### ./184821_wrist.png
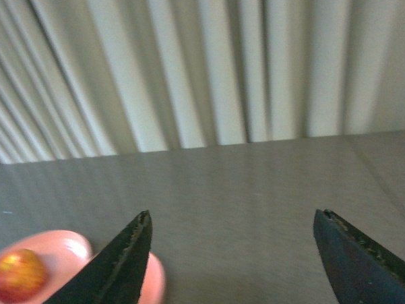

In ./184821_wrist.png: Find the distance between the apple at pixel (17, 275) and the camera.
About 15.2 inches
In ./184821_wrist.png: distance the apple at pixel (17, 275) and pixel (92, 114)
About 16.3 inches
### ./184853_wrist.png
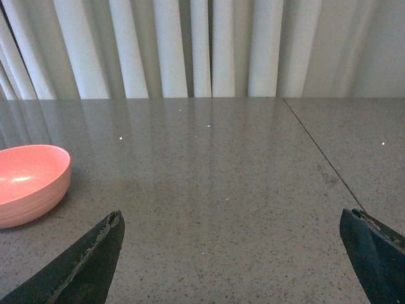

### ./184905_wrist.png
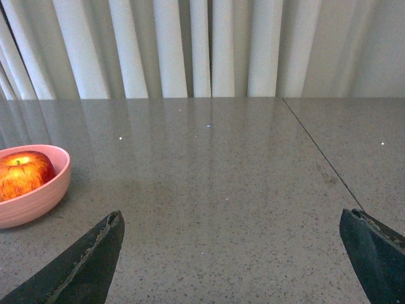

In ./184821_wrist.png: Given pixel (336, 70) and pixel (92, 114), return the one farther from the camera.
Pixel (92, 114)
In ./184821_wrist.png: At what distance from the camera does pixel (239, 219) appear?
About 19.0 inches
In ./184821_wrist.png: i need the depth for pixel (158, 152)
About 29.3 inches
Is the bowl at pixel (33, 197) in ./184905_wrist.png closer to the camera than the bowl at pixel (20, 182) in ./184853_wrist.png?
Yes
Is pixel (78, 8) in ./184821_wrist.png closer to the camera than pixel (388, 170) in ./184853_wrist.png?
No
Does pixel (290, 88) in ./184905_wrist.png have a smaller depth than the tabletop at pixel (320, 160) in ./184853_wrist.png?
No
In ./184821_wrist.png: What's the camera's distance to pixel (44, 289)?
About 16.1 inches
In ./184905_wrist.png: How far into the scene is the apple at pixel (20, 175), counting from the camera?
About 11.8 inches
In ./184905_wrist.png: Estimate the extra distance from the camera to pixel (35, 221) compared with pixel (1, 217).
About 2.2 inches
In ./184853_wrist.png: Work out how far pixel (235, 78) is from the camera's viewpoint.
About 28.2 inches
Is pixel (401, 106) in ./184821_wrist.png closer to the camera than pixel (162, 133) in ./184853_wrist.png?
No
